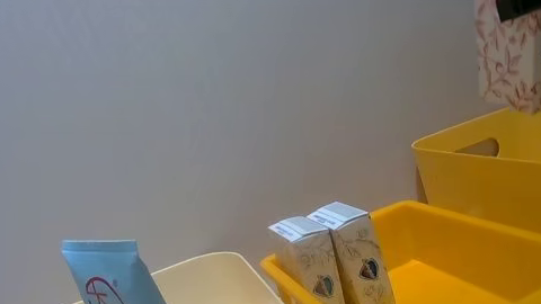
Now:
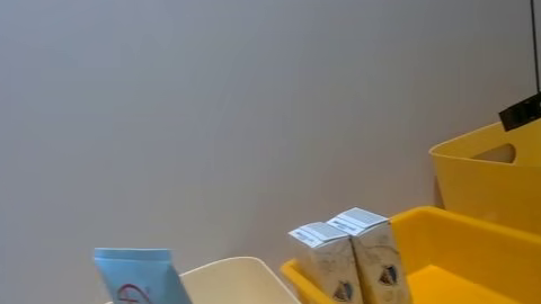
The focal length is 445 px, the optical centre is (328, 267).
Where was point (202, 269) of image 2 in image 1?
[181, 265]
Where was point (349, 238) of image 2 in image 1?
[329, 231]
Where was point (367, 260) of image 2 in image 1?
[348, 254]
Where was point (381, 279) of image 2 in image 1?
[362, 274]
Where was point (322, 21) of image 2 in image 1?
[302, 13]
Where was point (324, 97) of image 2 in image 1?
[304, 90]
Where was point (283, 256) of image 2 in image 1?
[263, 250]
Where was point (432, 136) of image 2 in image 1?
[414, 131]
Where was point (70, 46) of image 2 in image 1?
[40, 34]
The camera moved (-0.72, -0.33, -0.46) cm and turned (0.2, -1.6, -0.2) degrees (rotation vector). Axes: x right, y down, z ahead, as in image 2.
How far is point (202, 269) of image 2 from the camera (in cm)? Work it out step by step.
Match in image 1: (181, 265)
Lens distortion: small
Corrected for the turn = (181, 265) rotated by (-0.2, 1.6, 0.2) degrees = (195, 266)
Disparity in x = 195 - 202 = -7 px, too small to triangulate
Estimated depth ≈ 46.6 cm
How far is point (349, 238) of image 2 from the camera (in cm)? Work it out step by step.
Match in image 1: (329, 231)
Lens distortion: small
Corrected for the turn = (329, 231) rotated by (-0.2, 1.6, 0.2) degrees = (342, 233)
Disparity in x = 342 - 349 = -7 px, too small to triangulate
Estimated depth ≈ 38.0 cm
